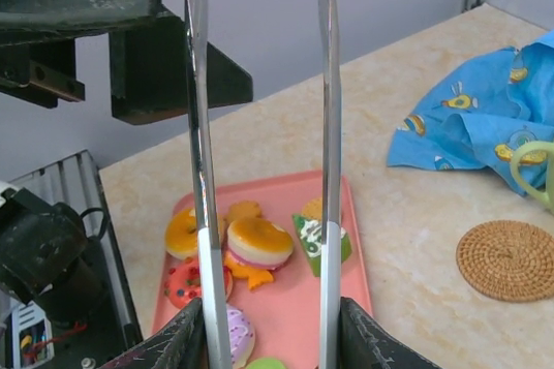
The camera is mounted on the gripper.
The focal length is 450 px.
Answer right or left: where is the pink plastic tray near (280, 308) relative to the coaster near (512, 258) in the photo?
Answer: Left
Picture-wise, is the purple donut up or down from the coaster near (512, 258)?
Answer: Down
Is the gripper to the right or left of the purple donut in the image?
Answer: Right
